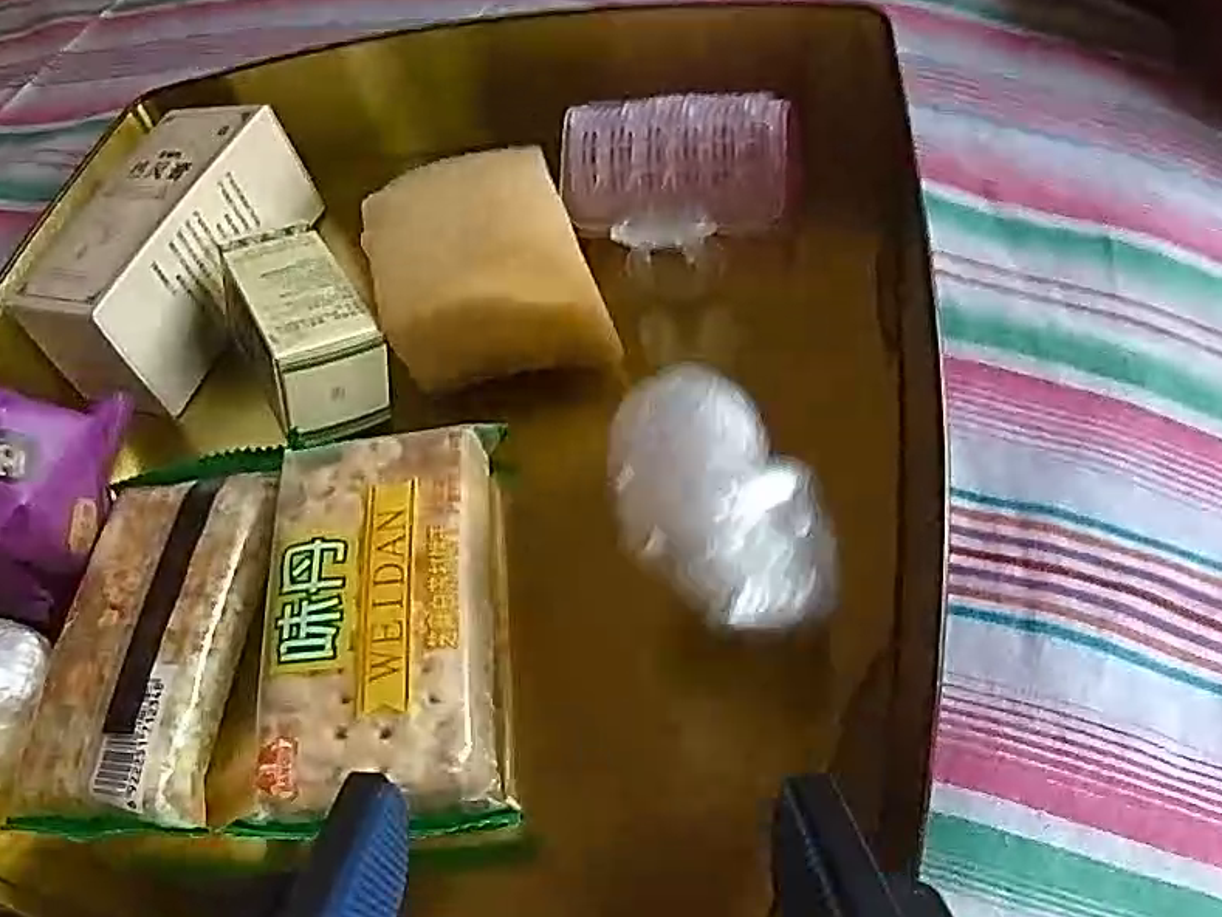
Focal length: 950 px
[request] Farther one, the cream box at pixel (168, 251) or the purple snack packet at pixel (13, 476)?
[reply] The cream box, by depth.
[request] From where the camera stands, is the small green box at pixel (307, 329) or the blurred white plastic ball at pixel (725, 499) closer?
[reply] That would be the blurred white plastic ball.
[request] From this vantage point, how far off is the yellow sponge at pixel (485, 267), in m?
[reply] Approximately 0.236 m.
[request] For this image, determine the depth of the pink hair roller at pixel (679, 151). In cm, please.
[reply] Approximately 24.7 cm.
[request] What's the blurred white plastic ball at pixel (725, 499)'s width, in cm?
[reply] I'd put it at 3.7 cm.
